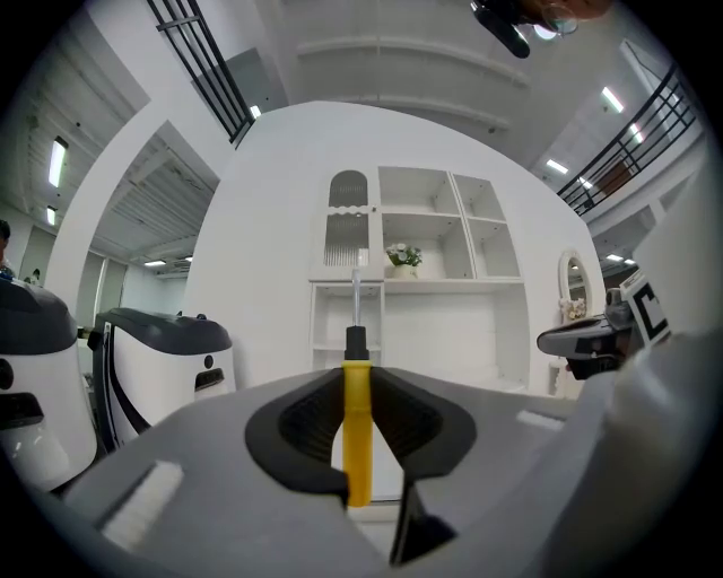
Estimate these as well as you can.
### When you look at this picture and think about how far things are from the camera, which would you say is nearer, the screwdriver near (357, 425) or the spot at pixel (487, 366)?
the screwdriver near (357, 425)

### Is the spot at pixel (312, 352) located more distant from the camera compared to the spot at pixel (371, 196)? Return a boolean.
false

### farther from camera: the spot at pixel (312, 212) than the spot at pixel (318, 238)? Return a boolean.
true

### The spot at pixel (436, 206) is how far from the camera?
approx. 97.3 cm

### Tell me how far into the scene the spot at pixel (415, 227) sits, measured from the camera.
approx. 81.7 cm

